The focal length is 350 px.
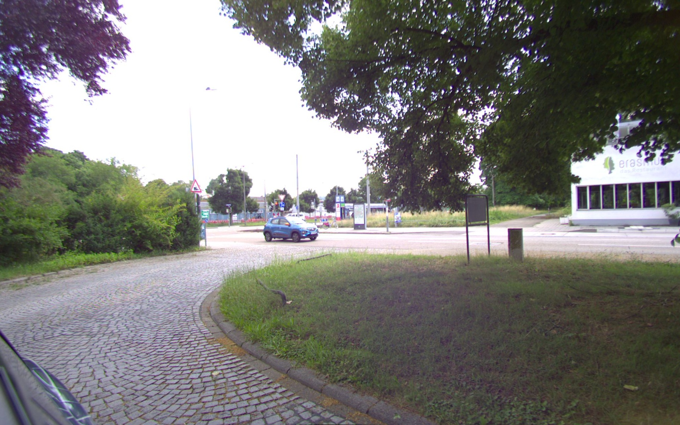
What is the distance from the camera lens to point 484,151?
27.1 feet

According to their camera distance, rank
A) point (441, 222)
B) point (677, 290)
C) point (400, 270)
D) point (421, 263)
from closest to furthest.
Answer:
1. point (677, 290)
2. point (400, 270)
3. point (421, 263)
4. point (441, 222)

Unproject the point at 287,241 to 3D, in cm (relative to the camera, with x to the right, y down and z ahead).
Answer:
(-270, 165, 2035)

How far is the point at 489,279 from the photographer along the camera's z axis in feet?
22.6

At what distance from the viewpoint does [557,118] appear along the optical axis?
6720 mm

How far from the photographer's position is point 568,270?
7661 mm

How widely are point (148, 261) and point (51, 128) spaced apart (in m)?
6.14

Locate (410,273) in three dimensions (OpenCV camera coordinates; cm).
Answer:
(182, 145, 849)

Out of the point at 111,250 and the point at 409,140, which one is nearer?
the point at 409,140

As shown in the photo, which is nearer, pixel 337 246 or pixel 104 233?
pixel 104 233

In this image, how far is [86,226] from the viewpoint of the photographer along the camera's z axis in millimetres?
13711

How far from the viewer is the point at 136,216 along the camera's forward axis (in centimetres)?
1598

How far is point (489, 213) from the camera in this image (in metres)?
9.14

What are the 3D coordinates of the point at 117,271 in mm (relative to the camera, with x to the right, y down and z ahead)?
(-7927, 2120, 12910)

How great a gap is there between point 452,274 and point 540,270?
186 centimetres

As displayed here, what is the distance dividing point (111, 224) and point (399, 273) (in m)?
12.4

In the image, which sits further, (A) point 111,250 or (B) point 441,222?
(B) point 441,222

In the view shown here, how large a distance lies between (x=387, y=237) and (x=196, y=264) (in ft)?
52.9

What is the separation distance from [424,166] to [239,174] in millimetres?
70430

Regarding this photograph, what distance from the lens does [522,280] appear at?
22.2 ft

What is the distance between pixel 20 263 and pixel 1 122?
4.55m

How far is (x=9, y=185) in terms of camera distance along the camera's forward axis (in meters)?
10.6

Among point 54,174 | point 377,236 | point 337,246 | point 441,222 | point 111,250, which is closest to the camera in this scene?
point 111,250
